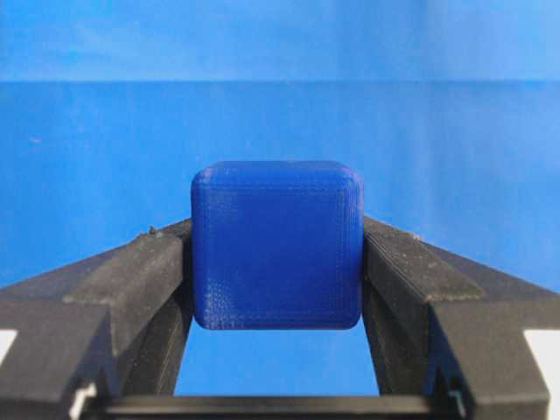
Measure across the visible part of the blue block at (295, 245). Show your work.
Real size ≈ 4.1 cm
Opposite edges: (192, 245), (363, 245)
Size in pixels = 363 − 192 = 171 px
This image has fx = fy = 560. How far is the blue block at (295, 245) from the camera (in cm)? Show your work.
Distance from the camera = focal length × real size / size in pixels = 560 × 4.1 / 171 = 13.4 cm
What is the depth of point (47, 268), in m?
0.348
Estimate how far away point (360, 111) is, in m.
0.354
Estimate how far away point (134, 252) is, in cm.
12.4
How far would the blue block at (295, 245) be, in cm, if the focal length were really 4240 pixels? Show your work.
Distance from the camera = focal length × real size / size in pixels = 4240 × 4.1 / 171 = 101.7 cm
